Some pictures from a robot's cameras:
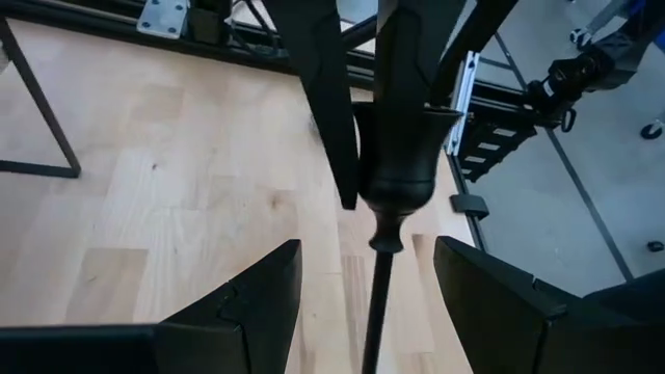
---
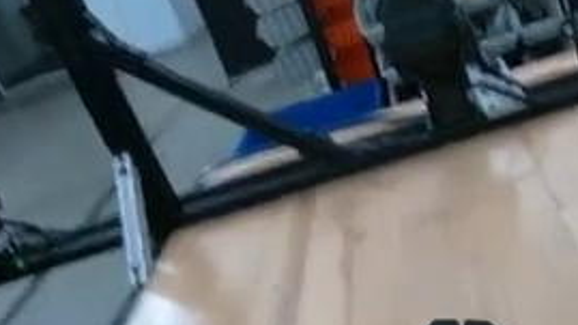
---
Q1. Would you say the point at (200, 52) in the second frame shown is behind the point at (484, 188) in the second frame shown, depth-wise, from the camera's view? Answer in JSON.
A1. {"value": true}

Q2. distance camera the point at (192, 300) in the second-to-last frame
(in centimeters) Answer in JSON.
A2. {"value_cm": 29.0}

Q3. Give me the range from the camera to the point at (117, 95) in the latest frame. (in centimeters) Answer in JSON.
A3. {"value_cm": 80.3}

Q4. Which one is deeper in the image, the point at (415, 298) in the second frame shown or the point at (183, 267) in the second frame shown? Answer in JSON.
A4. {"value": "point at (183, 267) in the second frame shown"}

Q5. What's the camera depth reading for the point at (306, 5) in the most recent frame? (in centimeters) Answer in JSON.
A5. {"value_cm": 304.5}

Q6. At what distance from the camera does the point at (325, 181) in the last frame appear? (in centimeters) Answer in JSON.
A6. {"value_cm": 81.7}

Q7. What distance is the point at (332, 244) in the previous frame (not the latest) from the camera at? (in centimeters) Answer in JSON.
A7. {"value_cm": 36.3}

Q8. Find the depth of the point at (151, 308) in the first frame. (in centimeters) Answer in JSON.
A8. {"value_cm": 27.7}

